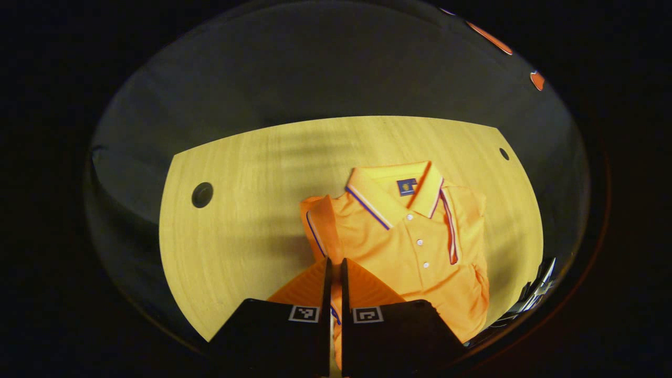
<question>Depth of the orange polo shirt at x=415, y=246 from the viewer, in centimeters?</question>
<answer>23.1 centimeters</answer>
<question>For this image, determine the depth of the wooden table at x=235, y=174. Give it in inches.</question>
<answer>11.0 inches</answer>
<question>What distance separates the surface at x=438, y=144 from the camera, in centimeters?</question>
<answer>33.6 centimeters</answer>
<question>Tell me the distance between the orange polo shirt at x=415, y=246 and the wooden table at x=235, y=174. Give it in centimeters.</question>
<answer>34.9 centimeters</answer>
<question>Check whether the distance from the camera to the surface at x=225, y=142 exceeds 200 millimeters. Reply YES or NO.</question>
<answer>YES</answer>
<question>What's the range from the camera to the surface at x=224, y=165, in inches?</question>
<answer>11.3 inches</answer>
